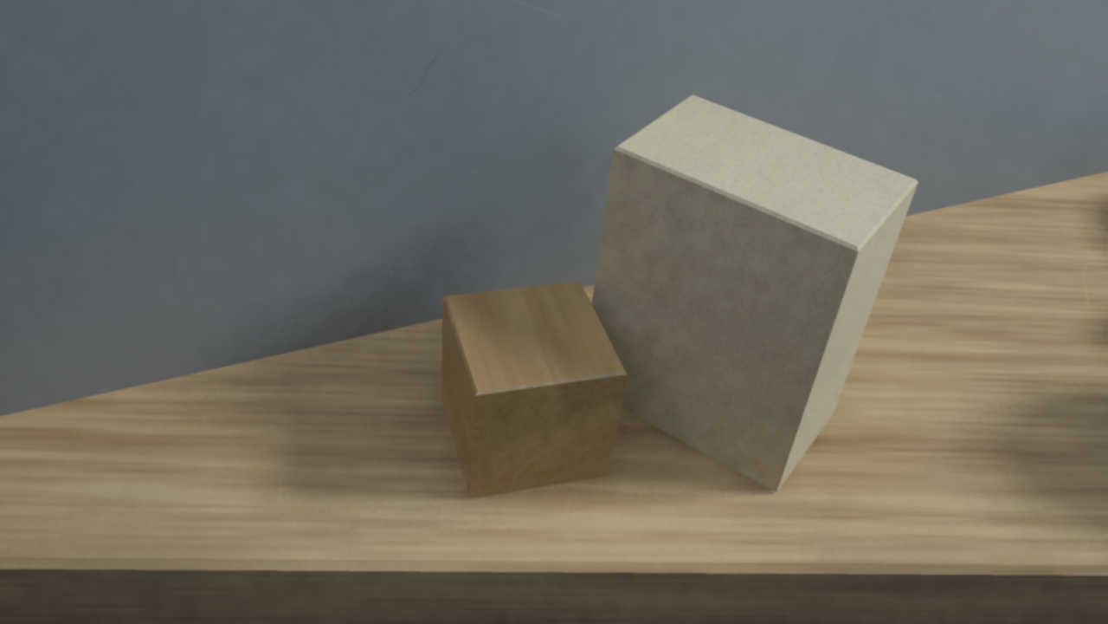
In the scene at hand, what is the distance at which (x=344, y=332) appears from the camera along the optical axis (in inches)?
12.68

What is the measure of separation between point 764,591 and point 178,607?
0.16 meters

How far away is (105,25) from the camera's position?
0.23 metres

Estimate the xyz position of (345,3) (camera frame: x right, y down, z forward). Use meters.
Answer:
(-0.053, -0.079, 0.256)

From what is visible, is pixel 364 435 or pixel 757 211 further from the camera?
pixel 364 435

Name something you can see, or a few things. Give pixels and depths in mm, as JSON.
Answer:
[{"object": "cube", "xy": [529, 387], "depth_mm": 256}]

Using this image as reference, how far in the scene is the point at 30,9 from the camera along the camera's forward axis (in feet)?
0.74

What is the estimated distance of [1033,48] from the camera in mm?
383

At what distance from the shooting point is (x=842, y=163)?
0.870 feet

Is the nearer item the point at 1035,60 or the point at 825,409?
the point at 825,409

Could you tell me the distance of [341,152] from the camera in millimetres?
282

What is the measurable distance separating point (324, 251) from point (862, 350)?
0.18 metres

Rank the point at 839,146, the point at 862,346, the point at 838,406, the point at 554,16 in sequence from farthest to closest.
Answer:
1. the point at 839,146
2. the point at 862,346
3. the point at 838,406
4. the point at 554,16

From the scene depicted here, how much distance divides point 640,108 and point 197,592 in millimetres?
191

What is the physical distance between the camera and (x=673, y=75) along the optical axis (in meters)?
0.32

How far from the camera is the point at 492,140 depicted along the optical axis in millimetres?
301

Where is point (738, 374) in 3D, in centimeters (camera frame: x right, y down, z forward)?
(5.1, 1.7, 27.5)

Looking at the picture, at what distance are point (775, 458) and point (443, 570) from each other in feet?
0.32
